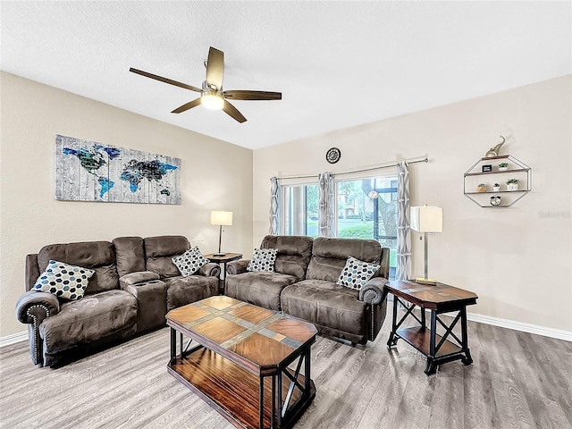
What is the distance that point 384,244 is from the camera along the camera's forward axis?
4.23 m

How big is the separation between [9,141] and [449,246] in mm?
5544

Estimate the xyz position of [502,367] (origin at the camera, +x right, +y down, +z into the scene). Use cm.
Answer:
(196, 139, 224)

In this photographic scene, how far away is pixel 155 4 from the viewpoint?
1.86 metres

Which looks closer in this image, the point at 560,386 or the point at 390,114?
the point at 560,386

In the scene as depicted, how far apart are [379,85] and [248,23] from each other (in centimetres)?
173

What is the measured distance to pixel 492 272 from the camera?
10.5 feet

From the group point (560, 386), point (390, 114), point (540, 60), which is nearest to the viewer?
point (560, 386)

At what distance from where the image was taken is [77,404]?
5.91ft

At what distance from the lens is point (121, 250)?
3.29 metres

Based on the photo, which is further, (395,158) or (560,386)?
(395,158)

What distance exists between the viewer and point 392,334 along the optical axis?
2.63m

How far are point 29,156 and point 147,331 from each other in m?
2.43

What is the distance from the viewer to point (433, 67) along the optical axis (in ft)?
8.65

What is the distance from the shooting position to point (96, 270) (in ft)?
9.94

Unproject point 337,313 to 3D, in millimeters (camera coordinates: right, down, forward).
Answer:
(553, 1063, 2670)

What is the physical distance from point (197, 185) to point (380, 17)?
12.2 ft

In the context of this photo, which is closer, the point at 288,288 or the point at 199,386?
the point at 199,386

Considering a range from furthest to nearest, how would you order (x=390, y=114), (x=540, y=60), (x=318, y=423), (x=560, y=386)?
(x=390, y=114), (x=540, y=60), (x=560, y=386), (x=318, y=423)

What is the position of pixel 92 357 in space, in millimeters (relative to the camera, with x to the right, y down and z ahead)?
(-1871, 1387, 2398)

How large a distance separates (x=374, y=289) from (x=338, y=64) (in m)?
2.36

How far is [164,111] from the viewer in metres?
3.71

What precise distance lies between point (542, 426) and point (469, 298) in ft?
2.88
